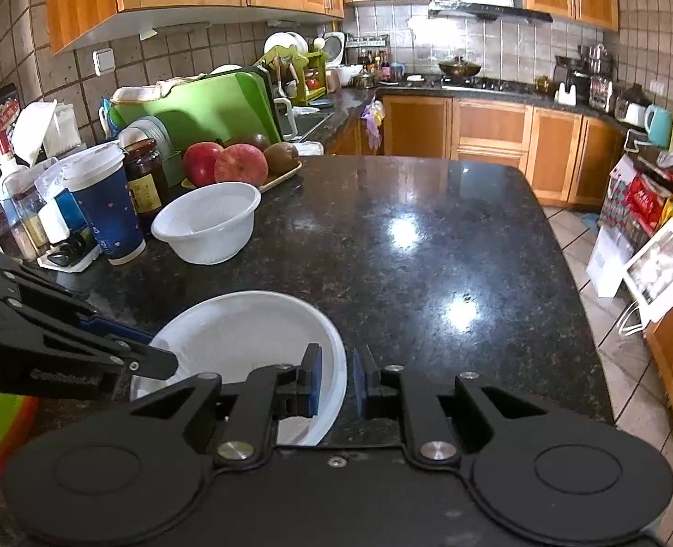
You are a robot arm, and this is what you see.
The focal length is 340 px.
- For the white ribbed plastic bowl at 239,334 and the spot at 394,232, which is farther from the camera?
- The spot at 394,232.
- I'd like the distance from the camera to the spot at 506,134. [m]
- 2.182 m.
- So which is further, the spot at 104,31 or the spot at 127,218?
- The spot at 104,31.
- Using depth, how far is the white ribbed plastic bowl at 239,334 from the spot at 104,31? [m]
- 1.024 m.
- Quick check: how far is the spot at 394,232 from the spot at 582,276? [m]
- 1.987 m.
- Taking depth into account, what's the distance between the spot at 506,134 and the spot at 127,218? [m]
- 2.542 m.
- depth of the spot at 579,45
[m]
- 1.902 m.
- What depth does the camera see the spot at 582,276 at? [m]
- 1.753 m.
